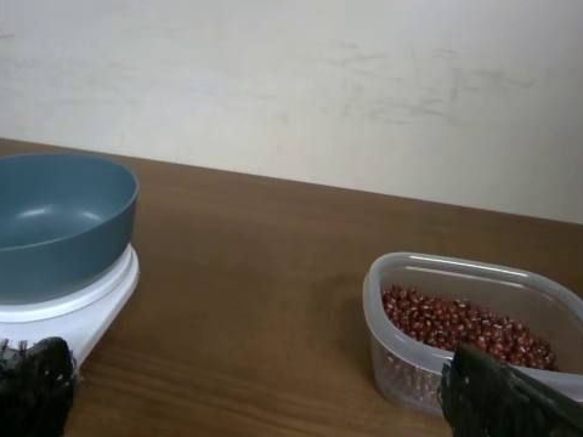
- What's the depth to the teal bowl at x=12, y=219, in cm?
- 35.0 cm.
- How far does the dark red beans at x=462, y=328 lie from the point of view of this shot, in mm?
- 306 mm.
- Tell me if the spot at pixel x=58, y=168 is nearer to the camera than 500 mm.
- Yep.
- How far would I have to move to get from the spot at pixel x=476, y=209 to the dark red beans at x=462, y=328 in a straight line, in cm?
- 35.8 cm.
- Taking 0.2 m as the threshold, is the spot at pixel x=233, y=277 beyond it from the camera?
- Yep.
